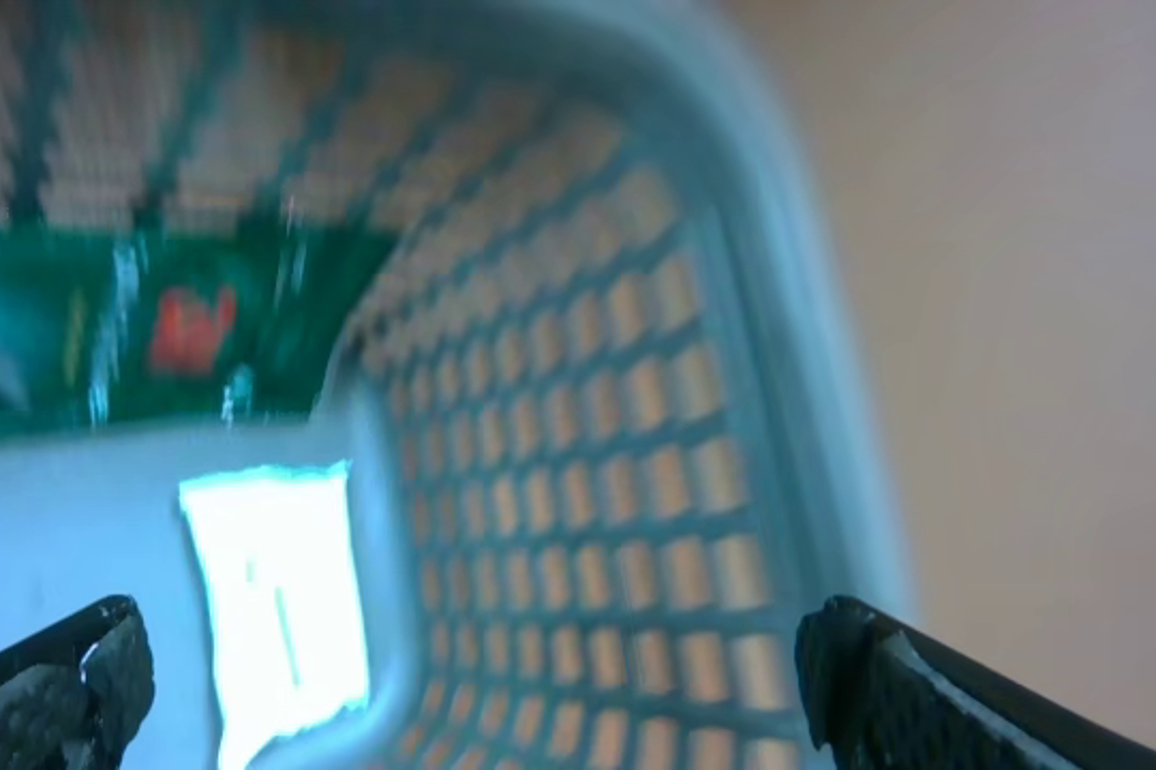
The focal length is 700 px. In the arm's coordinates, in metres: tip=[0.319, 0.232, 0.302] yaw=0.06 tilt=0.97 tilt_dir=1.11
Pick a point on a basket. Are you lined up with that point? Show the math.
Basket: pixel (634, 510)
Going straight down, the gripper lands at: (112, 628)
Error right in the image ≈ 0.155 m
Error up in the image ≈ 0.049 m
Image right, in the arm's axes = (cos(yaw), sin(yaw)) = (cos(0.06), sin(0.06)) = (0.998, 0.060)
Image up, in the arm's axes = (-sin(yaw), cos(yaw)) = (-0.060, 0.998)
Move = error right × image right + error up × image up = 0.155 × (0.998, 0.060) + 0.049 × (-0.060, 0.998) = (0.152, 0.058) m
Goal = tip + move = (0.319, 0.232) + (0.152, 0.058) = (0.471, 0.290) m
Distance to move = √(0.152² + 0.058²) = 0.163 m
Lined up (within 0.02 m)? 0.163 ≥ 0.02, so no
